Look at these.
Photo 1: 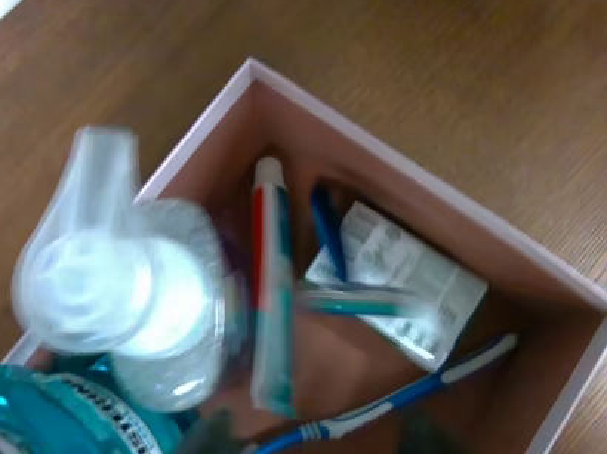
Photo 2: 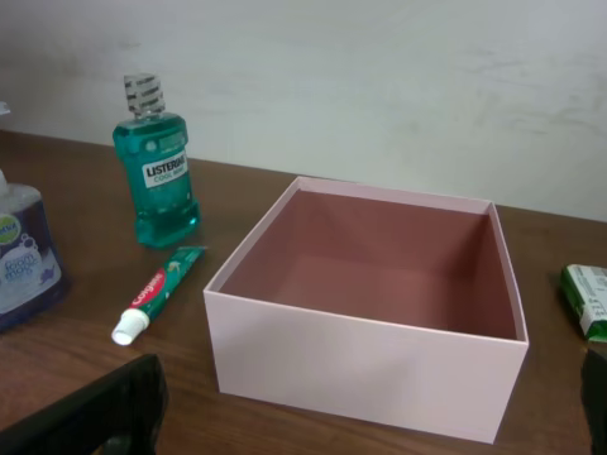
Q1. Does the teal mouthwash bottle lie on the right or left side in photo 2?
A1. left

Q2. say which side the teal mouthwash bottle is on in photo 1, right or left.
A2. left

